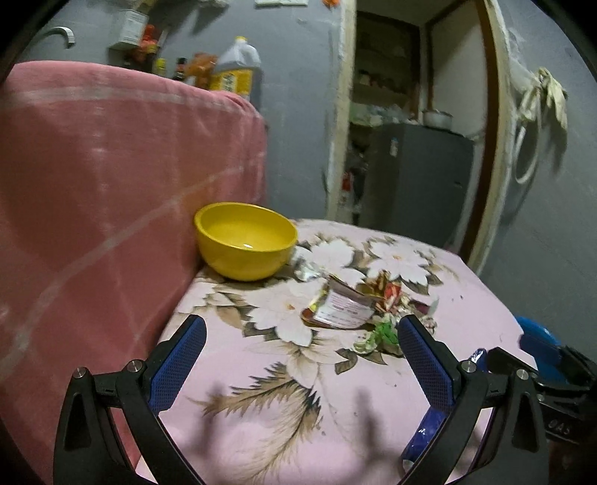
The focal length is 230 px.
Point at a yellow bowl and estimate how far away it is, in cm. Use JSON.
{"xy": [245, 241], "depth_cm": 35.7}
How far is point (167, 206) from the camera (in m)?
0.200
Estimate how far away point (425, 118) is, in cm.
105.3
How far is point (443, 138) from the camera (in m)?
0.914
